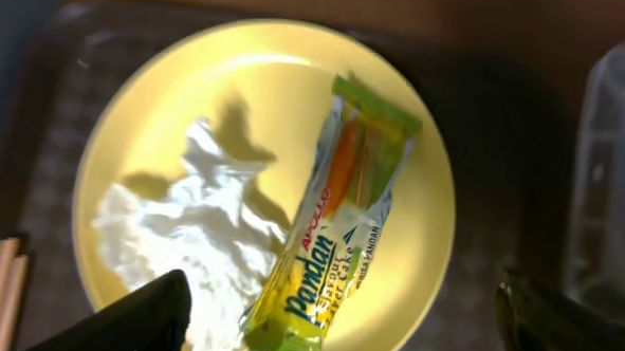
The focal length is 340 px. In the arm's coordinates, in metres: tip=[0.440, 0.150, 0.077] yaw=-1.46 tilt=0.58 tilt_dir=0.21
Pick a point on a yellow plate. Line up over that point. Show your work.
Yellow plate: at (245, 74)
Spot straight below the gripper: (345, 268)
Gap right in the image: about -0.055 m
Gap up in the image: about 0.102 m
Image right, in the arm's axes = (cos(yaw), sin(yaw)) = (cos(-1.46), sin(-1.46)) = (0.111, -0.994)
Image up, in the arm's axes = (-sin(yaw), cos(yaw)) = (0.994, 0.111)
Move = gap right * image right + gap up * image up = -0.055 * (0.111, -0.994) + 0.102 * (0.994, 0.111) = (0.095, 0.066) m
Goal = tip + move = (0.440, 0.150) + (0.095, 0.066) = (0.535, 0.216) m
Distance to move = sqrt(0.095^2 + 0.066^2) = 0.116 m
Lined up before the move (within 0.02 m)? 0.116 >= 0.02, so no
